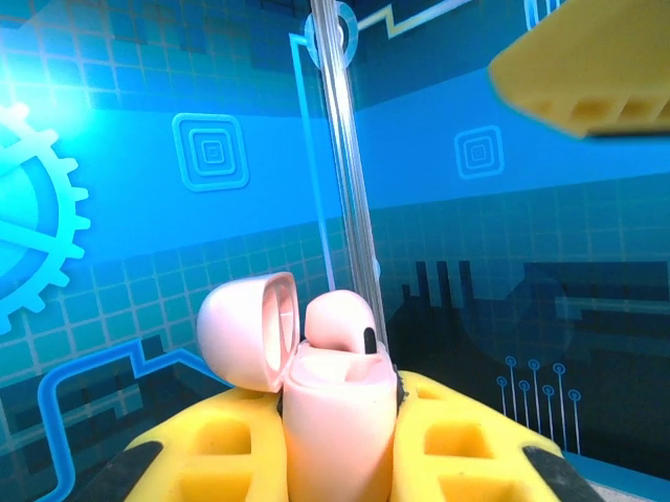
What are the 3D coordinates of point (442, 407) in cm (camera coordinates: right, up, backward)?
(1.9, -2.8, -7.2)

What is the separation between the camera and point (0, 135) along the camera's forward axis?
438 millimetres

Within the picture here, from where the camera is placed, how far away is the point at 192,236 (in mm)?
590

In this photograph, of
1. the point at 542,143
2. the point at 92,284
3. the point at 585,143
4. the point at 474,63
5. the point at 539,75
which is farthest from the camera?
the point at 474,63

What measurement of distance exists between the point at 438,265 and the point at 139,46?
1.863 ft

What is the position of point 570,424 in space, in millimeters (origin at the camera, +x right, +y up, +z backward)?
(361, -267, -619)

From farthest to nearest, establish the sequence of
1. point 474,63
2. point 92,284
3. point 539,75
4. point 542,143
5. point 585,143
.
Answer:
point 474,63 > point 542,143 > point 585,143 > point 92,284 > point 539,75

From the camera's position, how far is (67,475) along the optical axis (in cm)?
46.8

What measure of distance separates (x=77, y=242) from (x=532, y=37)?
0.52 m

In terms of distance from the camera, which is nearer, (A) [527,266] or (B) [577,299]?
(B) [577,299]

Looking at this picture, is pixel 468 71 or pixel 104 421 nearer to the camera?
pixel 104 421

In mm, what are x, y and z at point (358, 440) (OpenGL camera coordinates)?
(4, -29, -61)

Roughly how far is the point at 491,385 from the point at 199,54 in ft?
2.34

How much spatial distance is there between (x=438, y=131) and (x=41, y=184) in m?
0.56

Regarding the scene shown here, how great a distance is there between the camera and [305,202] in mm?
743

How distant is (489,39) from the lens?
0.59 metres

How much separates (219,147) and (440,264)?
0.42 m

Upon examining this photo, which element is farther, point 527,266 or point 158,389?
point 527,266

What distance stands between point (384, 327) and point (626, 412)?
41.2cm

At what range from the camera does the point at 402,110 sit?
711 mm

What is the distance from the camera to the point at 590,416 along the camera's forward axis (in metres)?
0.60

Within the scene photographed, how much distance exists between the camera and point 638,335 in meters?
0.54

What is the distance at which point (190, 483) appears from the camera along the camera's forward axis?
5.4 centimetres
